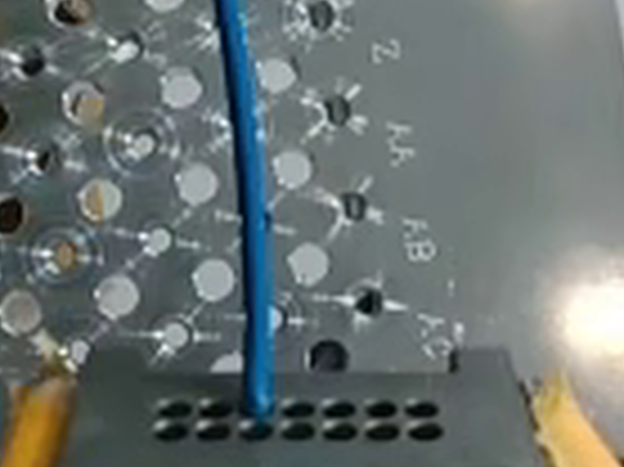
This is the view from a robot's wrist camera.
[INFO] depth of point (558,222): 28 centimetres
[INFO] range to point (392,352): 28 centimetres
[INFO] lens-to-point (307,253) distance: 28 centimetres
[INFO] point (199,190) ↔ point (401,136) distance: 4 centimetres
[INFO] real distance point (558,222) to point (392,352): 4 centimetres
